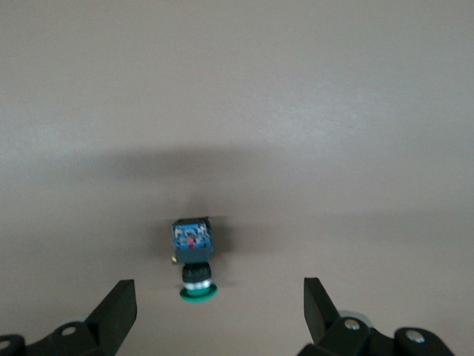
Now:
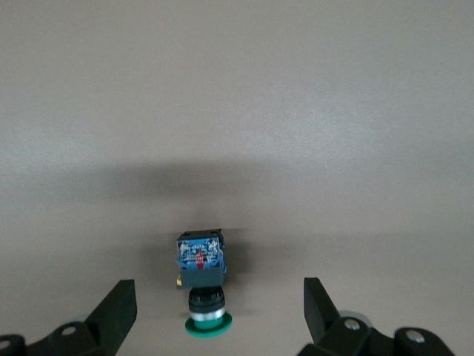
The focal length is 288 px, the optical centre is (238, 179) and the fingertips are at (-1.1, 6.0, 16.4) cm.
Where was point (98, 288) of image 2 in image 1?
[97, 261]
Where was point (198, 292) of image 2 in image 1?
[190, 267]
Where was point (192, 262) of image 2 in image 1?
[185, 244]
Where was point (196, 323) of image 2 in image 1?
[188, 291]
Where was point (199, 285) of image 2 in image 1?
[190, 262]
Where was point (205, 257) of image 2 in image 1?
[195, 239]
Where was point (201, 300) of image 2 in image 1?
[192, 273]
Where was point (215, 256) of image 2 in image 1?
[203, 239]
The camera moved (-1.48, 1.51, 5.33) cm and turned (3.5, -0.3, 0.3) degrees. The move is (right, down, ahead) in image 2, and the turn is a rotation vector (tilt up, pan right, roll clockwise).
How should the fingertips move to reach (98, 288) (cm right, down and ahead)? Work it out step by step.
In image 1: (97, 261)
Lens distortion: small
Corrected for the turn = (97, 261) rotated by (-3.5, 0.3, -0.3) degrees = (97, 281)
Shift in y = 281 - 288 = -7 px, too small to triangulate
Depth by eye ~ 25.2 cm
Right of the camera ~ -12.5 cm
Down from the camera ~ 9.6 cm
From the fingertips = (right, down, depth) - fingertips = (-12.5, 9.6, 25.2) - (-1.1, 6.0, 16.4) = (-11.4, 3.6, 8.8) cm
Between the fingers? no
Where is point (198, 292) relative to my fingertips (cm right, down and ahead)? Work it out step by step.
In image 1: (190, 267)
Lens distortion: small
Corrected for the turn = (190, 267) rotated by (-3.5, 0.3, -0.3) degrees = (191, 287)
Shift in x = 191 - 198 = -7 px, too small to triangulate
Depth by eye ~ 22.6 cm
Right of the camera = (x - centre x) * depth / focal length = (198 - 238) * 22.6 / 288 = -3.1 cm
Down from the camera = (y - centre y) * depth / focal length = (292 - 179) * 22.6 / 288 = 8.9 cm
From the fingertips = (right, down, depth) - fingertips = (-3.1, 8.9, 22.6) - (-1.1, 6.0, 16.4) = (-2.0, 2.9, 6.2) cm
Between the fingers? no
